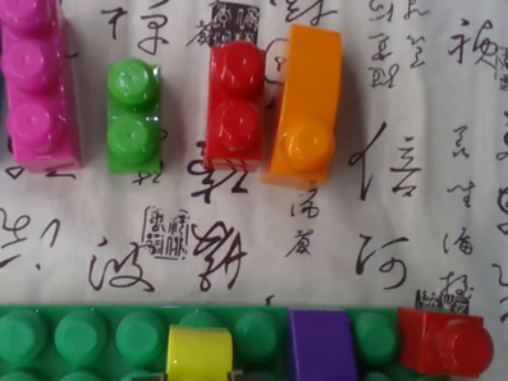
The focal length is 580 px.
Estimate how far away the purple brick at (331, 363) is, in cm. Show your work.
Actual size ≈ 3.3 cm
Opposite edges: (291, 363), (355, 363)
Apparent size = 355 − 291 = 64 px
Depth = focal length × actual size / apparent size = 580 × 3.3 / 64 = 29.9 cm
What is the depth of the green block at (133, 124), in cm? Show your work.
Actual size ≈ 6.2 cm
Opposite edges: (133, 59), (133, 171)
Apparent size = 171 − 59 = 112 px
Depth = focal length × actual size / apparent size = 580 × 6.2 / 112 = 32.1 cm
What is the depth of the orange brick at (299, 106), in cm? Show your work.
Actual size ≈ 3.2 cm
Opposite edges: (278, 102), (335, 114)
Apparent size = √((335 − 278)² + (114 − 102)²) = 58 px
Depth = focal length × actual size / apparent size = 580 × 3.2 / 58 = 32.0 cm
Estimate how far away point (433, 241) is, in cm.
35.7
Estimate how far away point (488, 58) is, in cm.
37.2
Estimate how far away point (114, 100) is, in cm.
32.9
